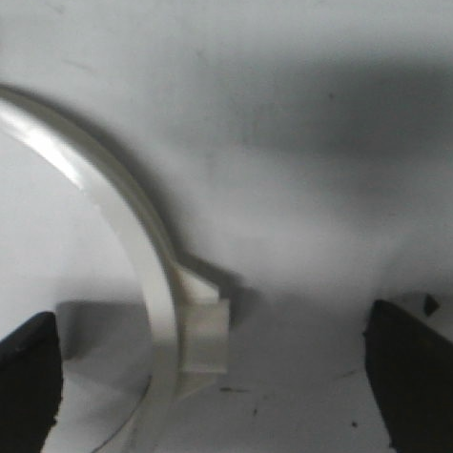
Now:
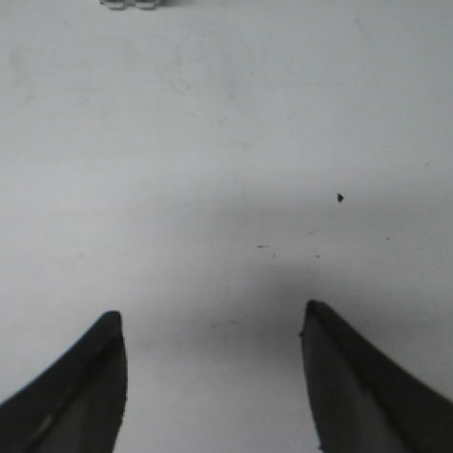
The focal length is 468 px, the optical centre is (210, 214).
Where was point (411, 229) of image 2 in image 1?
out of view
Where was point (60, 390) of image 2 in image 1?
on the gripper
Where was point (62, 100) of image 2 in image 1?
out of view
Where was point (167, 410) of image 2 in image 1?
out of view
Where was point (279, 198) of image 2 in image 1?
[271, 278]
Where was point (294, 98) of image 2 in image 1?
[340, 36]
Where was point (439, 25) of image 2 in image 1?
out of view
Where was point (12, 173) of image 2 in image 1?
out of view
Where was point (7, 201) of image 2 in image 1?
out of view
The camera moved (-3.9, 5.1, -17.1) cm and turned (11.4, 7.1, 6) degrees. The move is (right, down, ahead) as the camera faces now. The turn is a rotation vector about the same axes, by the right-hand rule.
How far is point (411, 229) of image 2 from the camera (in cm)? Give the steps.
In image 1: out of view, so can't triangulate
Estimated depth ≈ 30.4 cm
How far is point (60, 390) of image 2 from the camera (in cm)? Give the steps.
In image 1: it moves with the camera, so can't triangulate
Estimated depth ≈ 7.8 cm
